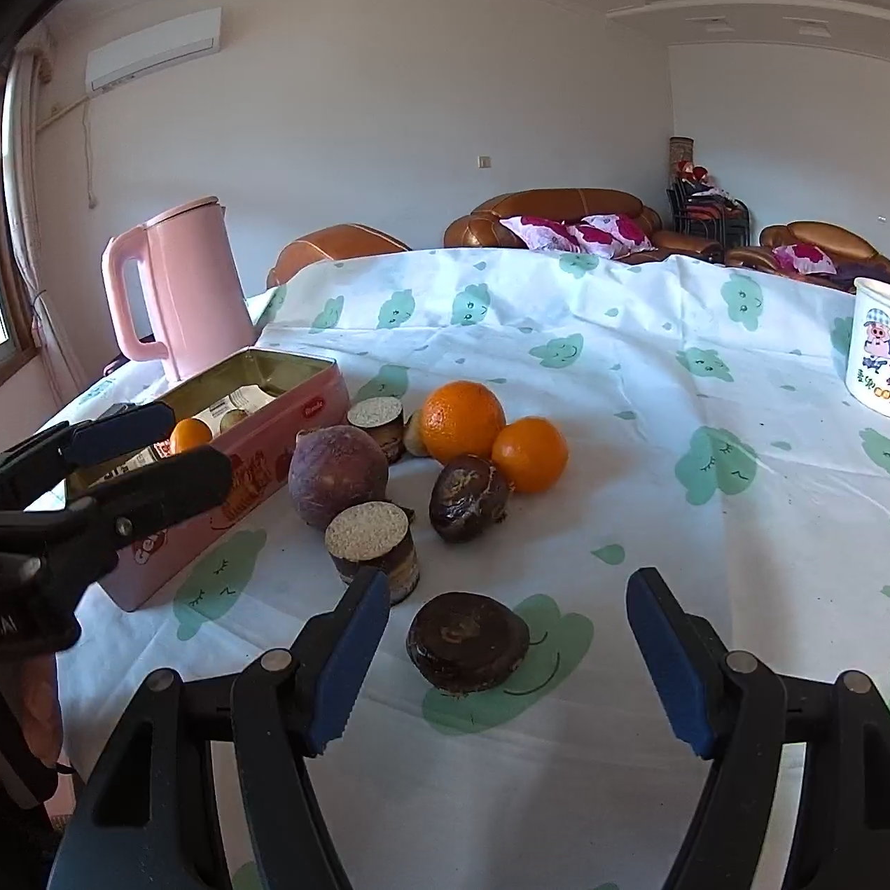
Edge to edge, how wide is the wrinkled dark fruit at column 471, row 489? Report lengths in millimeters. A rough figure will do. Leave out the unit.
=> 36
